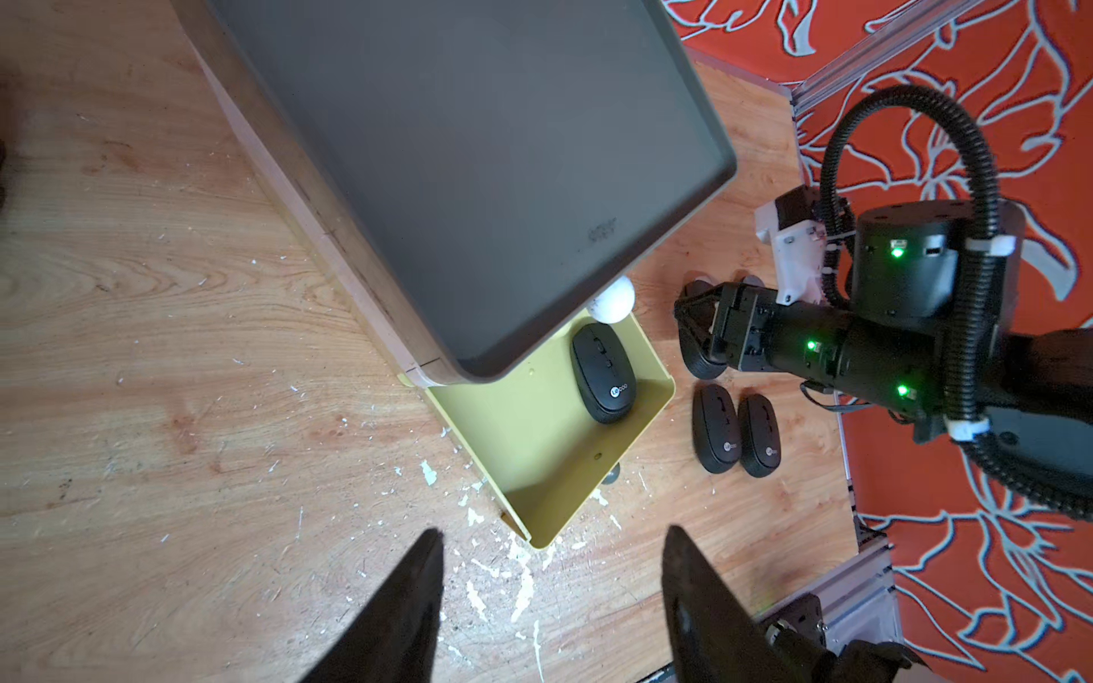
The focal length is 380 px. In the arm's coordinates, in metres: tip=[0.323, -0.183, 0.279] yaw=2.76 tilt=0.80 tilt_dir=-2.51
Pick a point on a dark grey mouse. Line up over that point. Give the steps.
Dark grey mouse: pixel (601, 363)
Where the gripper would land: (404, 450)
Offset right in the image ≈ 0.184 m
Offset up in the image ≈ 0.074 m
Image right, in the arm's axes = (cos(yaw), sin(yaw)) = (cos(2.76), sin(2.76)) = (-0.928, 0.372)
Image up, in the arm's axes = (-sin(yaw), cos(yaw)) = (-0.372, -0.928)
Move = offset right × image right + offset up × image up = 0.184 × (-0.928, 0.372) + 0.074 × (-0.372, -0.928) = (-0.198, 0.000) m
Goal = tip + move = (0.323, -0.183) + (-0.198, 0.000) = (0.125, -0.183) m
Length of the move = √((-0.198)² + 0.000²) = 0.198 m
Lined up before moving (within 0.02 m)? 0.198 ≥ 0.02, so no
